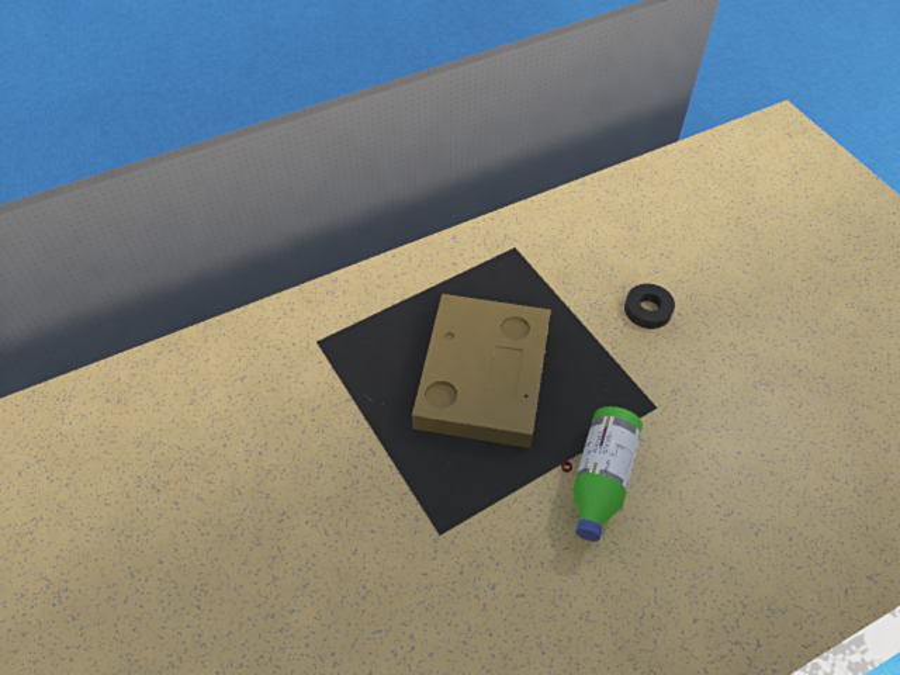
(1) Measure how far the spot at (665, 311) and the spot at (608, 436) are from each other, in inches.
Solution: About 10.4 inches.
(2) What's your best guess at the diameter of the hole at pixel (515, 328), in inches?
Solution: About 1.6 inches.
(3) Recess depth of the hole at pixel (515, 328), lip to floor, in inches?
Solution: About 0.3 inches.
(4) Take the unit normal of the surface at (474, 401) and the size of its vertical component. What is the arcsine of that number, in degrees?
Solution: About 90 deg.
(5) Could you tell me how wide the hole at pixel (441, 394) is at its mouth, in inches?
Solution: About 1.7 inches.
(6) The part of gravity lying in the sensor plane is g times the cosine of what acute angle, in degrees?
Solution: About 54 deg.
